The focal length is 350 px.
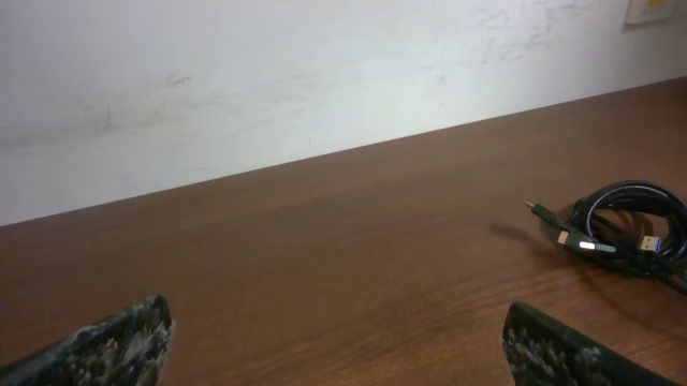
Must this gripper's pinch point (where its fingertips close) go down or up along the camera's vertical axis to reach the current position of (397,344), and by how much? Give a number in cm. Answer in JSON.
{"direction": "down", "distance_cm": 8.9}

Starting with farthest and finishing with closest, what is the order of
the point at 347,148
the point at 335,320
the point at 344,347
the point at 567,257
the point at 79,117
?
the point at 347,148
the point at 79,117
the point at 567,257
the point at 335,320
the point at 344,347

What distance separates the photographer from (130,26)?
1.623ft

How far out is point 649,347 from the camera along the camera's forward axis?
25.7cm

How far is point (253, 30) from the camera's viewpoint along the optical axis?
0.542 m

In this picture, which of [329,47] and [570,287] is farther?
[329,47]

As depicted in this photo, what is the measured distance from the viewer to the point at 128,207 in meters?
0.555

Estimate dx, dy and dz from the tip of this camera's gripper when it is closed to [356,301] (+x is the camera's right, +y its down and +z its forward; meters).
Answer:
(0.012, 0.068, 0.234)

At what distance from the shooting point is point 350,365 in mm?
271

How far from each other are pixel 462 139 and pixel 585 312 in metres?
0.409

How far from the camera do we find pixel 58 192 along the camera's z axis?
56.2cm

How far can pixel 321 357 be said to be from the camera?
28.0 cm

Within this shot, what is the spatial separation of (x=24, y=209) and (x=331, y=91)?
1.768 feet

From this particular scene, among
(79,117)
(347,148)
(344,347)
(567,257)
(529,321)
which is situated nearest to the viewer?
(529,321)

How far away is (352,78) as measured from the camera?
61.6cm

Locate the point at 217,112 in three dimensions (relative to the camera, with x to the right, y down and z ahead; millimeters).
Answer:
(-212, -136, 578)

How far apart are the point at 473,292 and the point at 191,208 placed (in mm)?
416

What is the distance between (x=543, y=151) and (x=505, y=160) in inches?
2.83

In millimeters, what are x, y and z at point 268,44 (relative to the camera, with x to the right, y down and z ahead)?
(-122, -239, 556)

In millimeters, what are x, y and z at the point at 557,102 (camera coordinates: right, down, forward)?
(465, -200, 756)

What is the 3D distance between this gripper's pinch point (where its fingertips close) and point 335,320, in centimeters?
23.1

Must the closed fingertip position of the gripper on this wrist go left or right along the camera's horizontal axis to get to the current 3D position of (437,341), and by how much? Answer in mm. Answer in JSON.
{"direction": "right", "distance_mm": 76}

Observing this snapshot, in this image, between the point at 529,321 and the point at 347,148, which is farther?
the point at 347,148

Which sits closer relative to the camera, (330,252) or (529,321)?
(529,321)

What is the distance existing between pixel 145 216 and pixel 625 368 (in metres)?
0.580

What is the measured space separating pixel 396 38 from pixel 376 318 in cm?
49.0

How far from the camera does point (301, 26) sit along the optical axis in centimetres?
55.8
